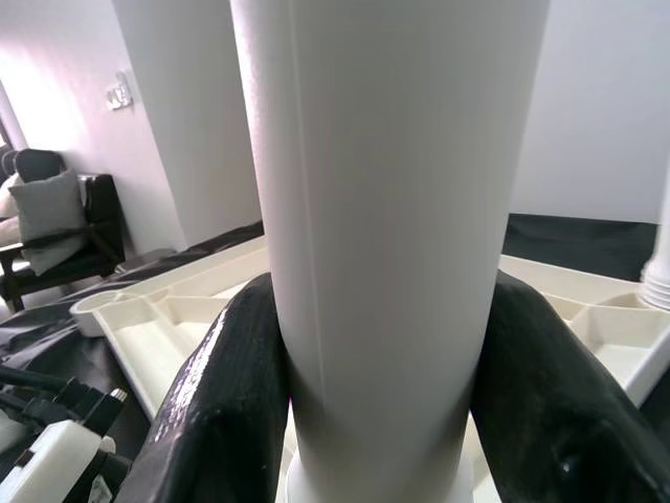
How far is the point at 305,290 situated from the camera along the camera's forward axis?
0.06 metres

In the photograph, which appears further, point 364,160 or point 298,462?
point 298,462

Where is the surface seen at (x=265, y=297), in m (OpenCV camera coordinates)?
(-0.012, 0.008, 0.071)

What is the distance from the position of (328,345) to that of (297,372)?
0.033ft

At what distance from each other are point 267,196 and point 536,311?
0.145 feet

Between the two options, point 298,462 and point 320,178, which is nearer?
point 320,178

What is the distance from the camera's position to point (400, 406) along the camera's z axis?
64 millimetres

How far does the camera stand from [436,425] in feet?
0.22

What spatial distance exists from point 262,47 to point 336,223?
2.5cm

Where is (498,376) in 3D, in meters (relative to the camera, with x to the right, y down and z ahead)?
(0.025, 0.020, 0.064)

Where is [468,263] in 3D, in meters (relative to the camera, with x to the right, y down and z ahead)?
(0.018, 0.002, 0.058)

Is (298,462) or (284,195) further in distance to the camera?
(298,462)

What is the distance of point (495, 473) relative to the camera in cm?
6.5

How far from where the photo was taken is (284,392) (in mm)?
68

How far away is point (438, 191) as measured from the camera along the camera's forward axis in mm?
54

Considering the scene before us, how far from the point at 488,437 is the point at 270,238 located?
4.6 cm

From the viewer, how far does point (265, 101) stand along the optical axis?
2.20 inches

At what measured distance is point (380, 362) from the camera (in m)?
0.06

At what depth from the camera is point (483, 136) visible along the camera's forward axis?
5.3 cm
